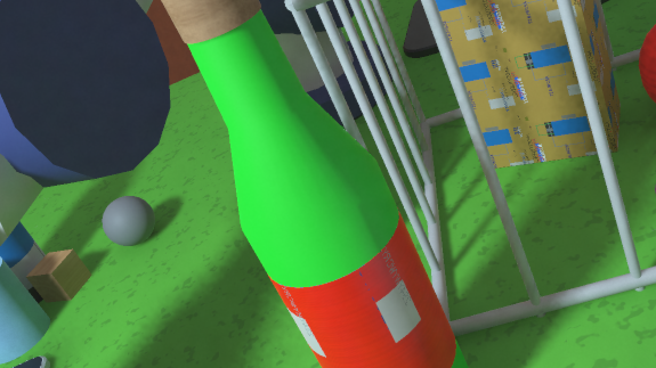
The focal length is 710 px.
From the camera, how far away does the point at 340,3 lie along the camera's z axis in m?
0.387

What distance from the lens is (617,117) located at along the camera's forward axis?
0.479 m

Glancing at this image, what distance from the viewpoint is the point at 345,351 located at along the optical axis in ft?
0.960

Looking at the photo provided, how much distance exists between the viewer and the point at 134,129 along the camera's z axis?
371 mm

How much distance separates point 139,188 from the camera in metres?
0.730

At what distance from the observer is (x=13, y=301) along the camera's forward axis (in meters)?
0.547

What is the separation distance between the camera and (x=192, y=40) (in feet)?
0.797

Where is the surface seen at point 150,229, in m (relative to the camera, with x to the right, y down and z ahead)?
(-0.149, 0.038, 0.617)

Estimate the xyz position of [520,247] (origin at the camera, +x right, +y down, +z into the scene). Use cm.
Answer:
(9.5, 3.1, 34.9)

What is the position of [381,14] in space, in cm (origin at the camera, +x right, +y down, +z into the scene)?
(4.1, -12.9, 53.5)

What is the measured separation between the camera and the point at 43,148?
1.064ft

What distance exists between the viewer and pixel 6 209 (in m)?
0.338
